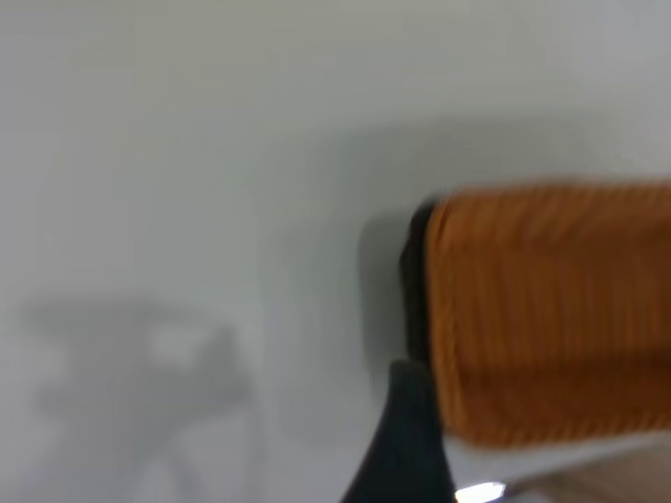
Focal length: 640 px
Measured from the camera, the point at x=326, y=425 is 57.0 cm away.
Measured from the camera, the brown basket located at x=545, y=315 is 56.6 cm away.
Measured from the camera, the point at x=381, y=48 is 62.9 cm away.
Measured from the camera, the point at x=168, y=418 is 53.7 cm away.
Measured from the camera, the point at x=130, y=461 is 52.6 cm away.
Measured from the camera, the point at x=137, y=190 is 55.2 cm away.
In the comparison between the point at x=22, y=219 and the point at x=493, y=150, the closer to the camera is the point at x=22, y=219.
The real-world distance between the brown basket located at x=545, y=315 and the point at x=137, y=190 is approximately 37.0 cm.
